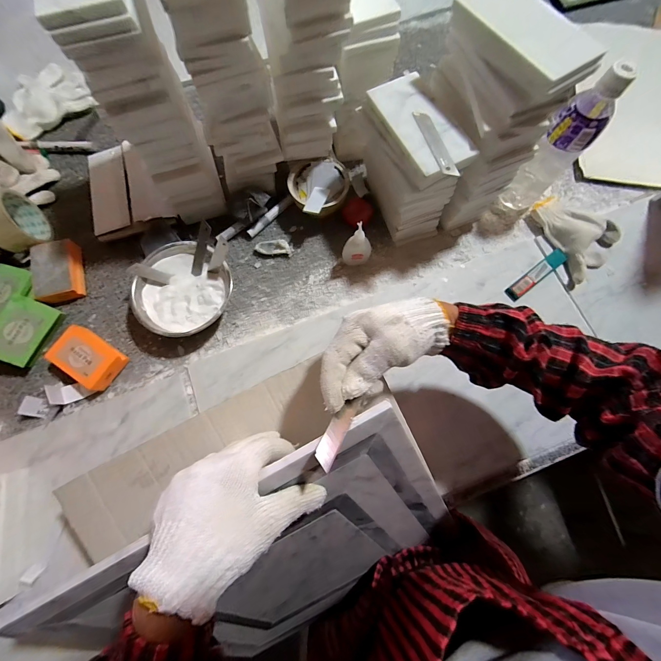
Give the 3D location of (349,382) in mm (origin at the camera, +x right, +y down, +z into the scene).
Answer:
(17, 46, 258)

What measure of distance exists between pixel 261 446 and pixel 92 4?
1.376 ft

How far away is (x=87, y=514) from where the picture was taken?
13.22 inches

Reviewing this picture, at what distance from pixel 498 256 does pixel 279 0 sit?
0.447 meters

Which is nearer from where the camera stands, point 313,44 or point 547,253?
point 313,44

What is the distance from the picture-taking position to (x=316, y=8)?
0.304 m

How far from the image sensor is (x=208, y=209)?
478 mm

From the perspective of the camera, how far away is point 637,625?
177 mm

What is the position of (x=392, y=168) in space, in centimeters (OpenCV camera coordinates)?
(8.5, -22.3, 40.0)

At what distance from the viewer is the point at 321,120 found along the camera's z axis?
0.432 m

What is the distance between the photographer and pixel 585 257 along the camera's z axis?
47.0 cm

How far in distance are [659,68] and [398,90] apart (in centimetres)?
98.6

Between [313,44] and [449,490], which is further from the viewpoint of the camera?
[449,490]

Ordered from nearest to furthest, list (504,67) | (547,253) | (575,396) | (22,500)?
1. (575,396)
2. (504,67)
3. (22,500)
4. (547,253)

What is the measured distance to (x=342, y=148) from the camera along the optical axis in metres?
0.531

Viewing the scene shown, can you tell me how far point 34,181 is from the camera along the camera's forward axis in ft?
1.682

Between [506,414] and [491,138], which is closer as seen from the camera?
[491,138]

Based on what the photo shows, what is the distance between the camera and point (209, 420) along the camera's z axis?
0.335 m

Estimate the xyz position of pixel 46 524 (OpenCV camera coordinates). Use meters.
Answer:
(-0.385, 0.263, 0.393)

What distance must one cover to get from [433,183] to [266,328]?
311 millimetres

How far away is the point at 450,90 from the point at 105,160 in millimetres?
569

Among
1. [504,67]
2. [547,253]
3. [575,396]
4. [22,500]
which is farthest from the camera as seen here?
[547,253]

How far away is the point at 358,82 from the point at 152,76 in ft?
0.875
